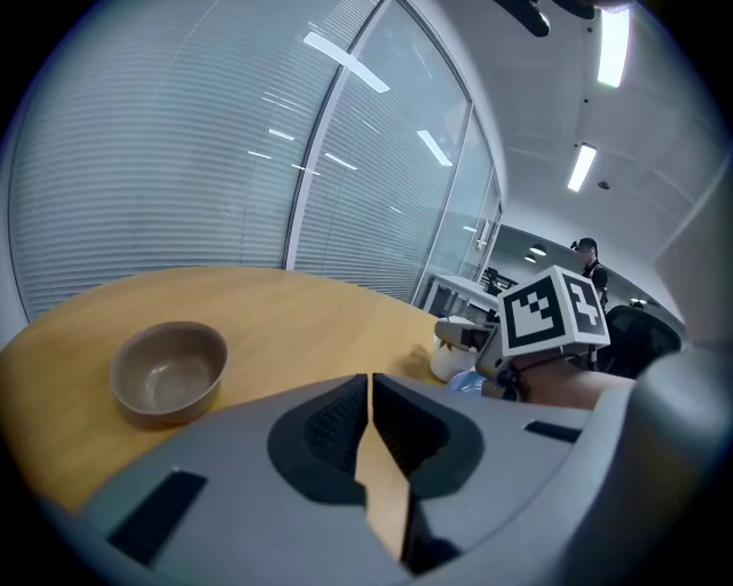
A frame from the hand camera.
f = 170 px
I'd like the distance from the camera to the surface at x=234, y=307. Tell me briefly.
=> It's roughly 10.9 in from the lens.
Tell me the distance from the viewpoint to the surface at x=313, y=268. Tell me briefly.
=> It's roughly 28.6 in from the lens.
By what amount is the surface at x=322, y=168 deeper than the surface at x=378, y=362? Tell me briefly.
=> About 11.4 in.
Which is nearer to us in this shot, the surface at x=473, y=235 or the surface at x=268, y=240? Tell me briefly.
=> The surface at x=268, y=240 is closer to the camera.
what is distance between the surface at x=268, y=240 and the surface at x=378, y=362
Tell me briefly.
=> They're about 21.8 in apart.
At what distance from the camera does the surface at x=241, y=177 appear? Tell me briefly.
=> 15.7 in.
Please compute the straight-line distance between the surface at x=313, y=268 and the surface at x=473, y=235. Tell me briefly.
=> Just about 85.9 in.
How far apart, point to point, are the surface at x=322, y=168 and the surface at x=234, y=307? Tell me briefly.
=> approx 22.4 in
